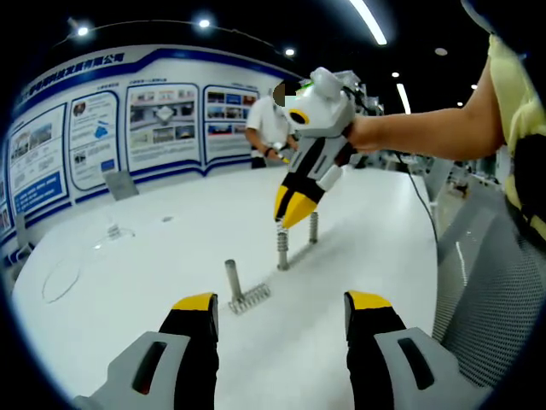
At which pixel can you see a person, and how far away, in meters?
[266, 128], 1.299 meters

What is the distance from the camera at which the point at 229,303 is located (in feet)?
0.629

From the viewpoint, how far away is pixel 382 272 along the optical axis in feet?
0.751

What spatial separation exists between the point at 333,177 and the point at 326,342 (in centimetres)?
18.1

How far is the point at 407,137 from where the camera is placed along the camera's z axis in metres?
0.192

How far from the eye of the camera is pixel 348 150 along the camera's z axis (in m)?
0.199

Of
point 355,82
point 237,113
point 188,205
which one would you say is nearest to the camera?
point 188,205

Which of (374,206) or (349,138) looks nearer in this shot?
(349,138)

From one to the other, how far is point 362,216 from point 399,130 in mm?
276

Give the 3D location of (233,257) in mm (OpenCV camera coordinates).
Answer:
(-74, 79, 289)

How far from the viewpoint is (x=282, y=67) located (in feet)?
8.352

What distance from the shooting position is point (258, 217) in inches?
17.77

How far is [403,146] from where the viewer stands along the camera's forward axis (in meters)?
0.206

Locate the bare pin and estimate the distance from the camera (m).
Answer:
(231,280), 0.185 m

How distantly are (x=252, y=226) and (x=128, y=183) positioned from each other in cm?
149.8

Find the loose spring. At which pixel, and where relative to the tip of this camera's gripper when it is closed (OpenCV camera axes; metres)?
[249, 297], offset (-0.038, 0.050, 0.089)

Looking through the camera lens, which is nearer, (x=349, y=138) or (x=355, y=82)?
(x=349, y=138)

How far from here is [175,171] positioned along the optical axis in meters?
1.906

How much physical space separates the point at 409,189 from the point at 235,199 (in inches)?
32.25

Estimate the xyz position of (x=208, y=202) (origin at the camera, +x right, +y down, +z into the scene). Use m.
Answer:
(-0.232, -0.024, 0.578)
